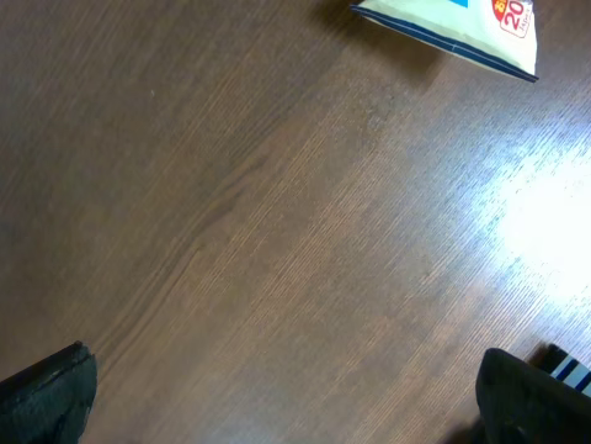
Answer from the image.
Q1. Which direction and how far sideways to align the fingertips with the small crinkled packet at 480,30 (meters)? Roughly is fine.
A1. 0.13 meters to the right, roughly.

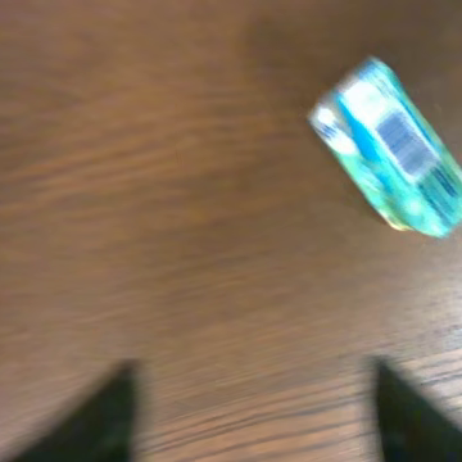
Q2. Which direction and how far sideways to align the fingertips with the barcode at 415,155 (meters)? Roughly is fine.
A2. 0.06 meters to the right, roughly.

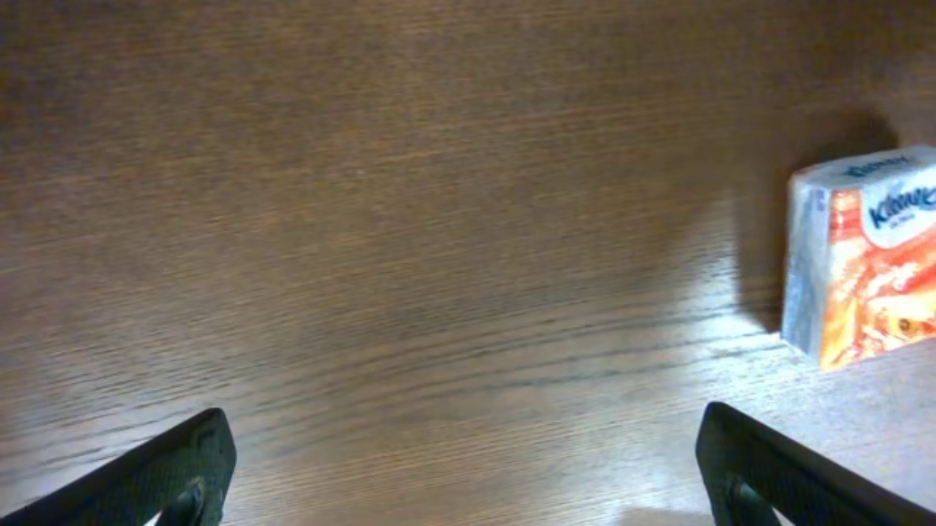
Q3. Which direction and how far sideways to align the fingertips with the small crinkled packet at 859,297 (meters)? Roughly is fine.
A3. 0.14 meters to the right, roughly.

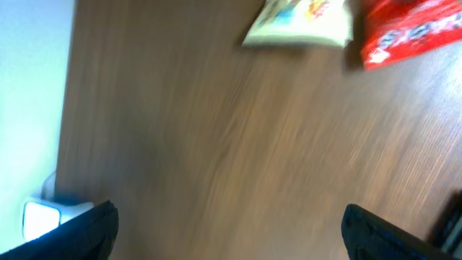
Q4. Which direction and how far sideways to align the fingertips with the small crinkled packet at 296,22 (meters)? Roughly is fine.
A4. 0.08 meters to the right, roughly.

